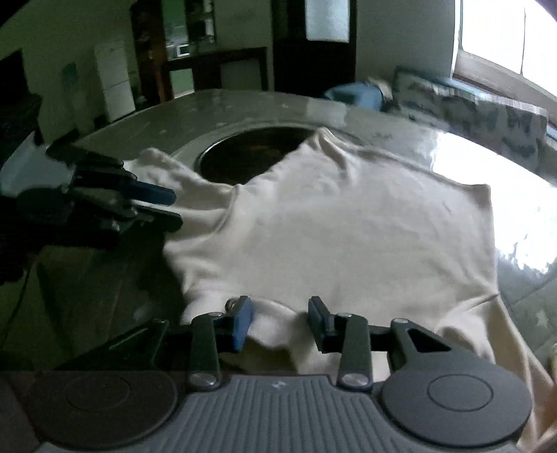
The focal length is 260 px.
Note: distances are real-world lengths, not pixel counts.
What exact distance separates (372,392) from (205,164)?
1.163 feet

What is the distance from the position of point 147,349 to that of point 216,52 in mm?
2766

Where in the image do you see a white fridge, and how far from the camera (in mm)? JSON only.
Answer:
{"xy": [116, 80], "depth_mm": 2747}

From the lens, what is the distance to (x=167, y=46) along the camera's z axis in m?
3.16

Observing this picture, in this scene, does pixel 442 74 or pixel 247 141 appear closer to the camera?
pixel 247 141

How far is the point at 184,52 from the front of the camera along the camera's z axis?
3414 millimetres

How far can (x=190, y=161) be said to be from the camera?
1.174 ft

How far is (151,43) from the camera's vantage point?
2839 mm

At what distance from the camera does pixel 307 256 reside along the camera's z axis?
20.0 cm

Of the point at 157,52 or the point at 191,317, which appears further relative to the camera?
the point at 157,52

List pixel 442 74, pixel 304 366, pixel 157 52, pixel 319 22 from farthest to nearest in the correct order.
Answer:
pixel 157 52, pixel 319 22, pixel 442 74, pixel 304 366

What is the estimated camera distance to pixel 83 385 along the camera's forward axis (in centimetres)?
4.2

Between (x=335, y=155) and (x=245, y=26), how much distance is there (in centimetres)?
258.4

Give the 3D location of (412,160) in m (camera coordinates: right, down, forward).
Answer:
(0.201, -0.123, 0.341)

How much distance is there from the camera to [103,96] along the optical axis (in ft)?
8.88

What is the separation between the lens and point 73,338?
0.15 m

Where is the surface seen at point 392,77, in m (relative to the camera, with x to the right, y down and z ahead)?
(0.850, -1.238, 1.533)

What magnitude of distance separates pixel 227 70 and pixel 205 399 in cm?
302.7
